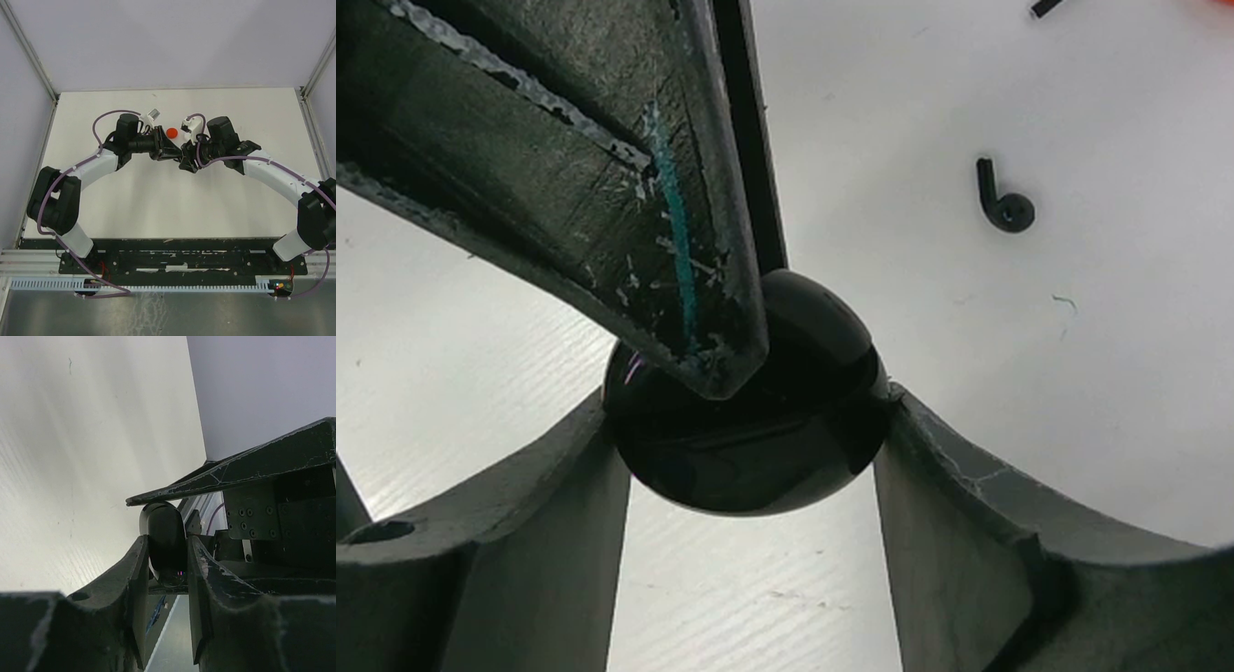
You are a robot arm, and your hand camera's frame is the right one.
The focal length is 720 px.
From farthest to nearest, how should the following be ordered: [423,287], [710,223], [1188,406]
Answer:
[423,287] > [1188,406] > [710,223]

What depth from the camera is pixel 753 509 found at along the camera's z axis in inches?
5.00

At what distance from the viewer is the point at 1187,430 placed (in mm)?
265

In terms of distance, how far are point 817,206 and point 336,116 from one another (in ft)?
0.721

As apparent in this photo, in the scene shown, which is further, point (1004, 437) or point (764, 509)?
point (1004, 437)

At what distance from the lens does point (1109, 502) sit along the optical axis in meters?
0.270

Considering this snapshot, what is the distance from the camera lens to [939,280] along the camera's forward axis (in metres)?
0.283

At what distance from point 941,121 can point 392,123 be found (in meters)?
0.234

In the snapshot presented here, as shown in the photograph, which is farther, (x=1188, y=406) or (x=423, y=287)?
(x=423, y=287)

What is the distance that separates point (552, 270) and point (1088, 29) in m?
0.257

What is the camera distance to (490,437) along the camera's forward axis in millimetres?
316

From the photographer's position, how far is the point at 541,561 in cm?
8.3

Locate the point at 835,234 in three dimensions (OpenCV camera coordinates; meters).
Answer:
(0.021, -0.041, 0.291)

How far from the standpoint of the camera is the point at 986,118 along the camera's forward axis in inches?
11.08

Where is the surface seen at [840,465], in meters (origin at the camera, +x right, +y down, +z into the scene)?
(0.009, 0.022, 0.123)

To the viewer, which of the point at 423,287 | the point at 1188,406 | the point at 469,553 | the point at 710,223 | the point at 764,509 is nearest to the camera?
the point at 469,553

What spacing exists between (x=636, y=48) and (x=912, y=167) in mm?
216

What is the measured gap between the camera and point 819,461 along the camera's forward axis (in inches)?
4.77

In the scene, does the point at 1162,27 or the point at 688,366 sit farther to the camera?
the point at 1162,27

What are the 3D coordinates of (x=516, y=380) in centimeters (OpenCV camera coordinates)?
(-12.0, 2.0, 31.5)

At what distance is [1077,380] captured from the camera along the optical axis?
0.273 m

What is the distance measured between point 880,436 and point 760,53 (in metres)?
0.222

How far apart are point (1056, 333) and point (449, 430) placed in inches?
10.35
